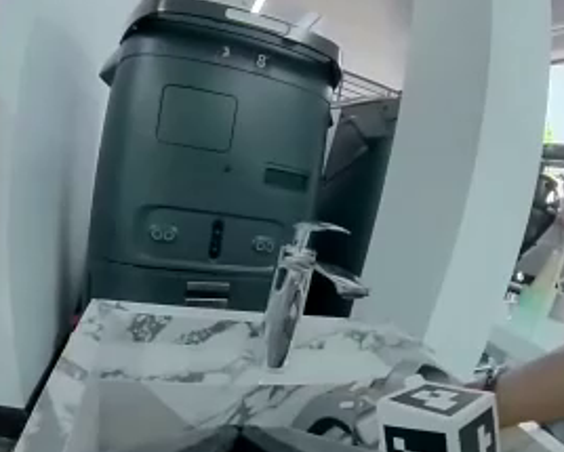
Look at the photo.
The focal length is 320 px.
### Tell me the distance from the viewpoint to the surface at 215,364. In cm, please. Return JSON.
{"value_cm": 33.3}

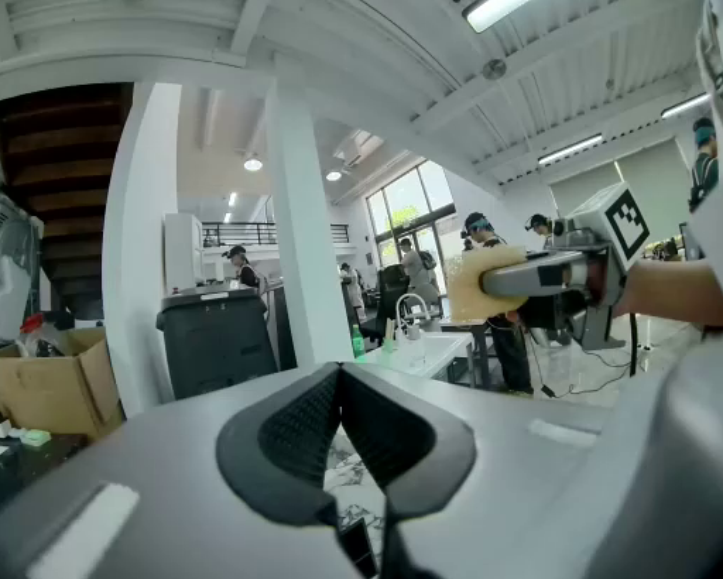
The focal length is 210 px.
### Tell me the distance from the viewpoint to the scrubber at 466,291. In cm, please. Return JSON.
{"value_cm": 21.0}

